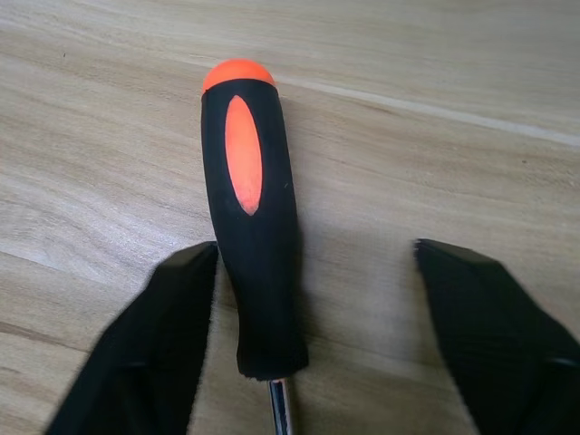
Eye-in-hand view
1. Quick one: depth of the orange-and-black screwdriver at [249, 227] (cm)?
9.2 cm
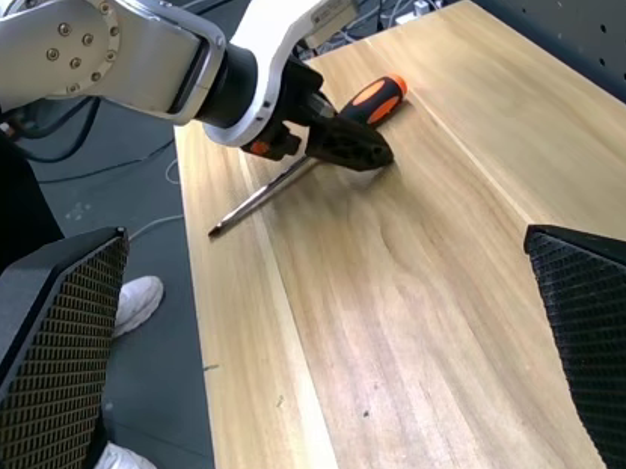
2. Quick one: depth of pixel [251, 248] (cm)?
37.7 cm
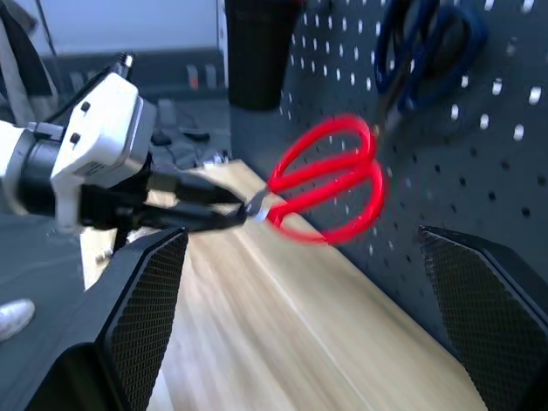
3. Quick one: depth of pixel [485, 223] (cm)?
24.7 cm
